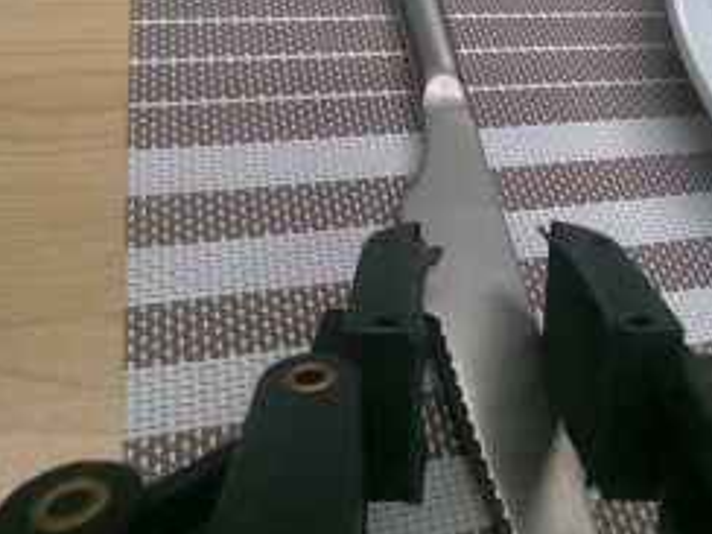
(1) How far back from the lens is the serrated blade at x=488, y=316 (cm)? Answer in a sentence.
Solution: The z-distance from the camera to the serrated blade at x=488, y=316 is 10 cm.
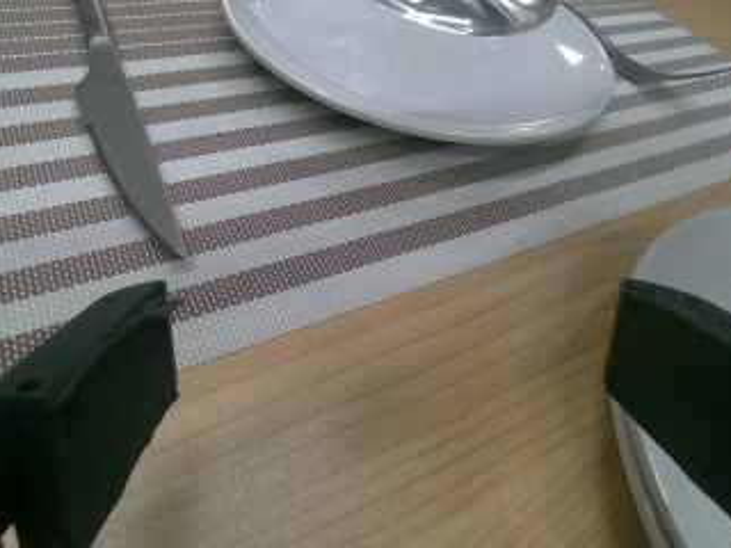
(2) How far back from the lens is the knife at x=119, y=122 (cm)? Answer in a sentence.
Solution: The z-distance from the camera to the knife at x=119, y=122 is 18 cm.
